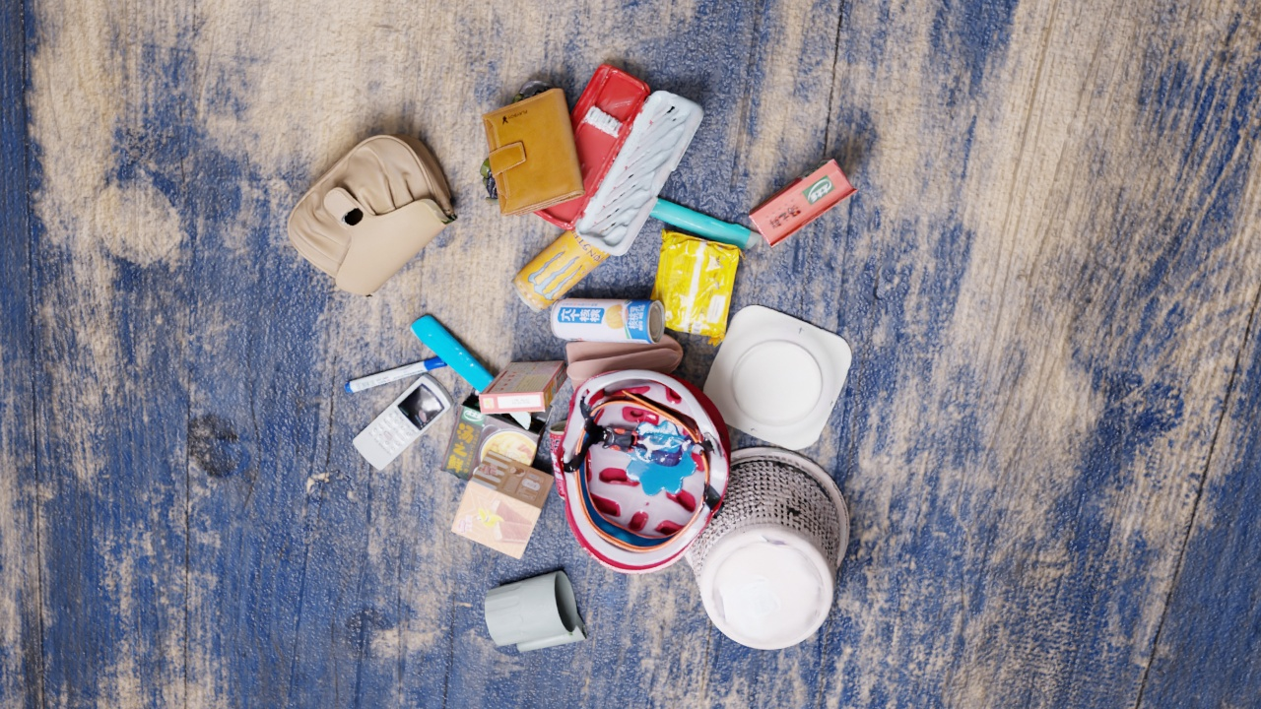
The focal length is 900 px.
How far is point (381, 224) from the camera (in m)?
1.071
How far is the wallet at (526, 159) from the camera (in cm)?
106.5
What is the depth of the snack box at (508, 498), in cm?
114.1
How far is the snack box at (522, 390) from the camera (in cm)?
111.6
